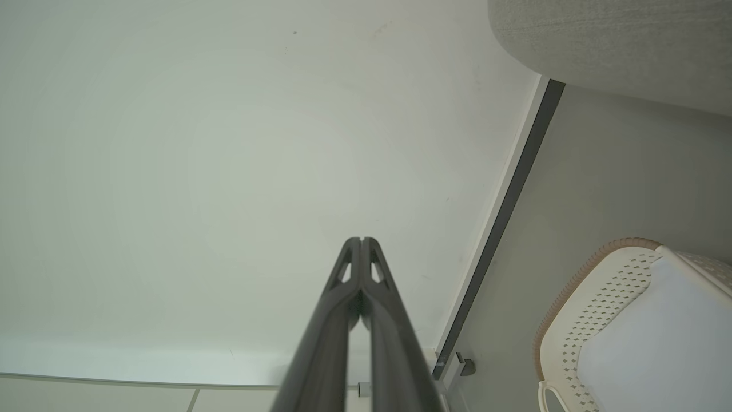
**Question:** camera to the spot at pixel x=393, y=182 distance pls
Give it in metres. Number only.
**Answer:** 0.716

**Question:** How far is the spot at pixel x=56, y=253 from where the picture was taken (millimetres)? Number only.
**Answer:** 757

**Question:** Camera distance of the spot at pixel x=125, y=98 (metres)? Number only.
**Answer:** 0.567

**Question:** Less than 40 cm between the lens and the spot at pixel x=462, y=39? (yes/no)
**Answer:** no

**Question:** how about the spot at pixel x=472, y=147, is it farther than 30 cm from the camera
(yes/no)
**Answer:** yes

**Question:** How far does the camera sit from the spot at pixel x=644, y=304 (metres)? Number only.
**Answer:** 0.395

